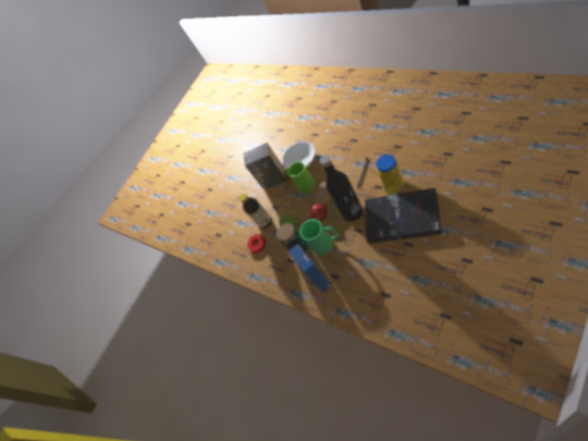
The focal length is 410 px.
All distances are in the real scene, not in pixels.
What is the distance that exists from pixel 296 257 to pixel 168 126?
1.28 meters

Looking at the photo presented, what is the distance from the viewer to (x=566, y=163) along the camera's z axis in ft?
4.09

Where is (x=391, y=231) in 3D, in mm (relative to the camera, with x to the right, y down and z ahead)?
(310, 35, 1324)

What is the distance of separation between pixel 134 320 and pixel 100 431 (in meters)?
0.63

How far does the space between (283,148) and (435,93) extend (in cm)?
61.9

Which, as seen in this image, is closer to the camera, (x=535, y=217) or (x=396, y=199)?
(x=535, y=217)

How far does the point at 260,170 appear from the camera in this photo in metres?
1.57

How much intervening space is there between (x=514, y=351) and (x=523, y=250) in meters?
0.28

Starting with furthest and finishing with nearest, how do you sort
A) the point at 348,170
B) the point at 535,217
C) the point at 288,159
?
the point at 288,159
the point at 348,170
the point at 535,217

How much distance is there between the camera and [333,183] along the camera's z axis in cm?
127.1

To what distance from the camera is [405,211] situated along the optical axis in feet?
4.40

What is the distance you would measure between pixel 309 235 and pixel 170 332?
1.36 m

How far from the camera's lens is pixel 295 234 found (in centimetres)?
136.5

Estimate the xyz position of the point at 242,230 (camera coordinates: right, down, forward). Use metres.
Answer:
(-0.201, 0.038, 1.608)

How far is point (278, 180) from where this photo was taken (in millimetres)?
1632

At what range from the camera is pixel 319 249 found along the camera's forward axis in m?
1.38

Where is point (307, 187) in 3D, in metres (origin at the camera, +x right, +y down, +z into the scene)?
(0.051, -0.122, 1.552)

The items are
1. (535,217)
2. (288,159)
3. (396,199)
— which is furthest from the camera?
(288,159)

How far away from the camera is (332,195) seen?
1.31m

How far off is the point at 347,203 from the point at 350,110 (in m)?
0.54

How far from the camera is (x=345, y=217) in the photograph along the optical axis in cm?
141.8
